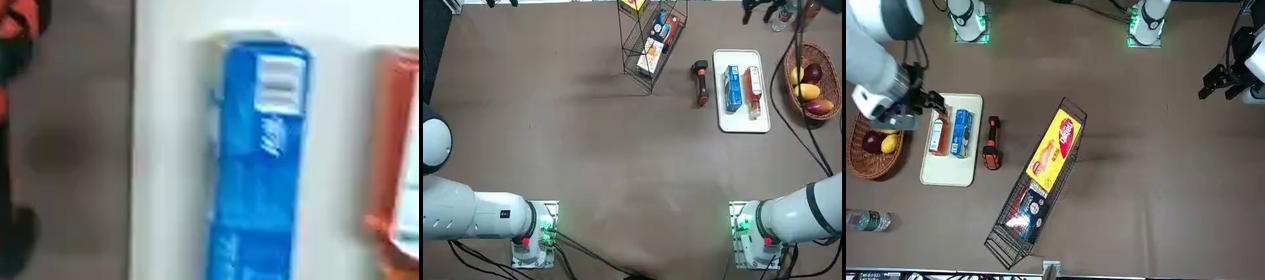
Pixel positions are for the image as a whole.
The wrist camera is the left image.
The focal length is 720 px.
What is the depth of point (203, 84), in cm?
48.5
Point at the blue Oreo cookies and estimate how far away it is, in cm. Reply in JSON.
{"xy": [252, 175], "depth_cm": 44.2}
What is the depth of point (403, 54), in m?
0.454
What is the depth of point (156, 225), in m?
0.509
